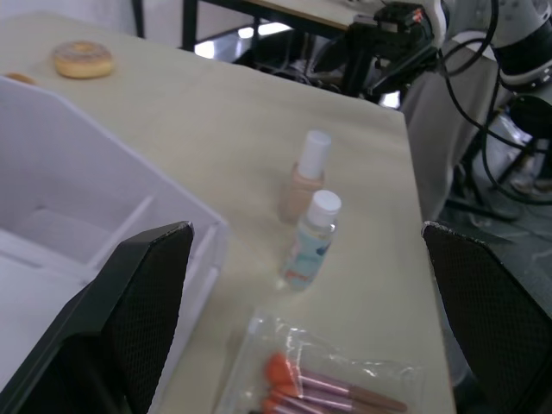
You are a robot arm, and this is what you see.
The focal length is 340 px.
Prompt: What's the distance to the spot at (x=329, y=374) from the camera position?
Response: roughly 258 millimetres

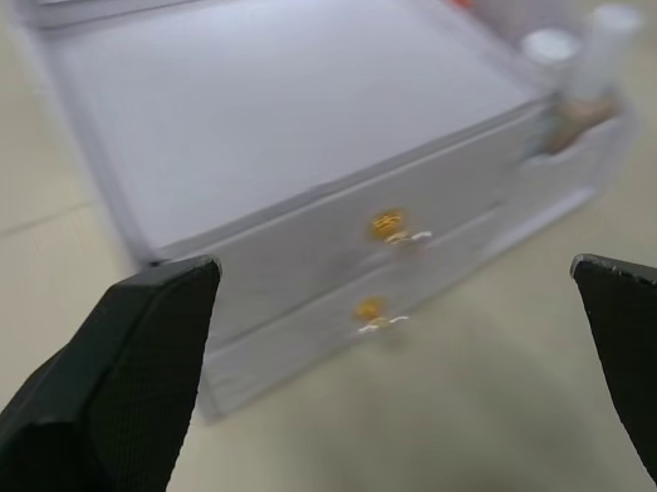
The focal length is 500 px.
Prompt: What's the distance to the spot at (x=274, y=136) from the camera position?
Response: roughly 165 millimetres

